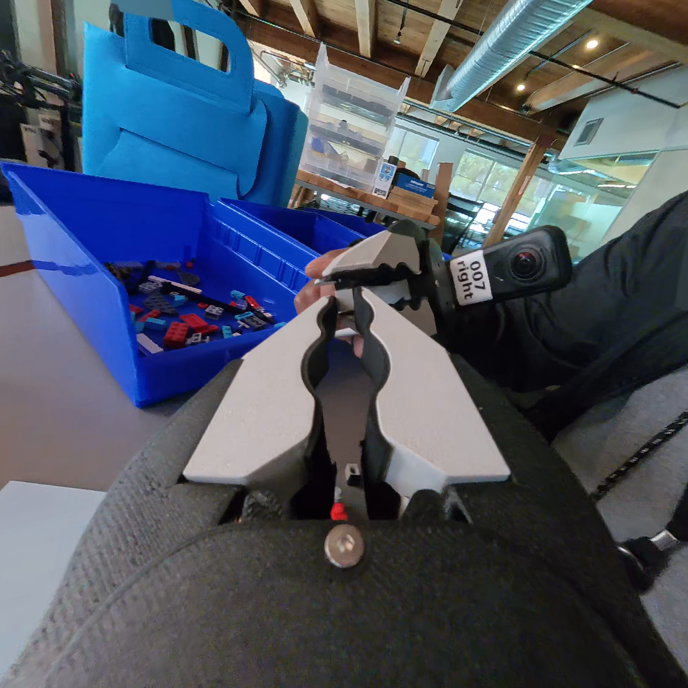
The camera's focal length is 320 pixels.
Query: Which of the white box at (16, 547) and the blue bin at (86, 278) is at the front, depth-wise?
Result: The white box.
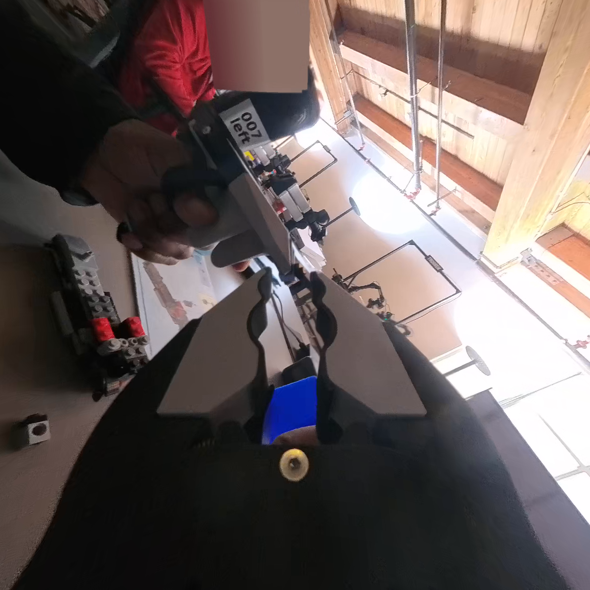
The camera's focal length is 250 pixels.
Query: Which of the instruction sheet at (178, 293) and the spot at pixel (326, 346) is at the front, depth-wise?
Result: The spot at pixel (326, 346).
